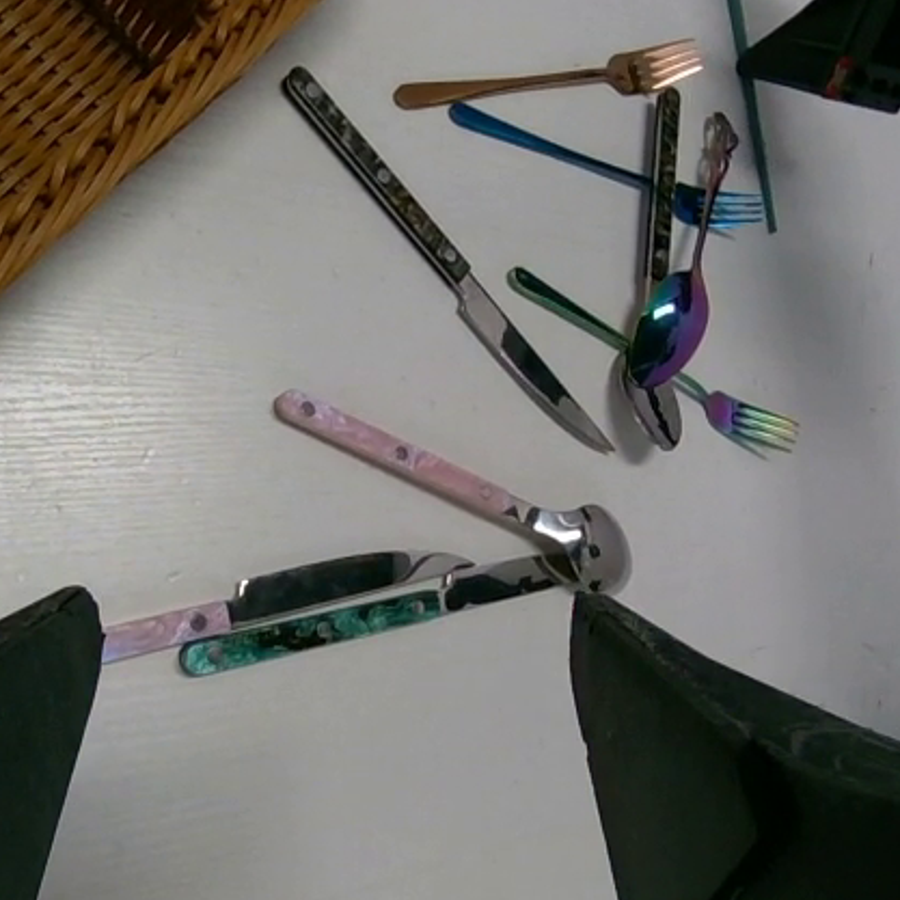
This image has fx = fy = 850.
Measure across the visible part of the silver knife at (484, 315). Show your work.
Physical size ≈ 22.2 cm
Edges: (292, 72), (588, 446)
Size in the image = √((588 - 292)² + (446 - 72)²) = 477 px
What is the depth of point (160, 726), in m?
0.31
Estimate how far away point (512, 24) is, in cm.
43.3
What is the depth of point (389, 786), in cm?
35.3
